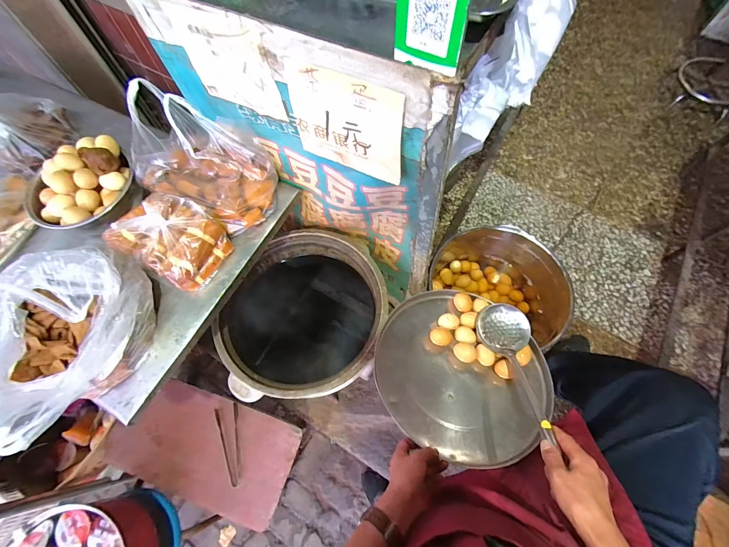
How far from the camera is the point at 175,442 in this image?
40.14 inches

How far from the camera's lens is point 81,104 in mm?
1022

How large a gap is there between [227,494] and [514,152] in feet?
5.505

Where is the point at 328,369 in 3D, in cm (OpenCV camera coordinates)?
(-7.8, 20.5, 69.9)

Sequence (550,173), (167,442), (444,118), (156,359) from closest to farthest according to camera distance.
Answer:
(444,118), (156,359), (167,442), (550,173)

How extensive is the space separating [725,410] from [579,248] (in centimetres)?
67.4

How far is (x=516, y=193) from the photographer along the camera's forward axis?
53.96 inches

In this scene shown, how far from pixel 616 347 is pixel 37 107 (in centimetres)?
193.3

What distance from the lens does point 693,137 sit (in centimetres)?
144.6

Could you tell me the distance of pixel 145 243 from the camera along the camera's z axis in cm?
66.3

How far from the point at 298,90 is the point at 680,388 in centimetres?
81.8

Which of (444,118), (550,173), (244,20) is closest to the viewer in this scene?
(444,118)

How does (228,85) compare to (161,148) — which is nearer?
(228,85)

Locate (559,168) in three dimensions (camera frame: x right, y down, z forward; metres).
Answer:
(0.843, -0.453, 1.413)

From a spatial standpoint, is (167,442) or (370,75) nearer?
(370,75)

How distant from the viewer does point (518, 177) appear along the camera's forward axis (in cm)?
139.8

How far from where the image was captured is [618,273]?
3.978ft

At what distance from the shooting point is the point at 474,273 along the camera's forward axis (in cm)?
104.8

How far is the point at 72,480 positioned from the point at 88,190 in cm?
98.3

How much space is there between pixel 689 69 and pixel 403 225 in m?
1.771

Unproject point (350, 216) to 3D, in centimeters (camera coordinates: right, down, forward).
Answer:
(-3.4, -13.7, 78.8)

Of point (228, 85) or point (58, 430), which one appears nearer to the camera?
point (228, 85)

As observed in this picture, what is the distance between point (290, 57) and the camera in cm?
47.5
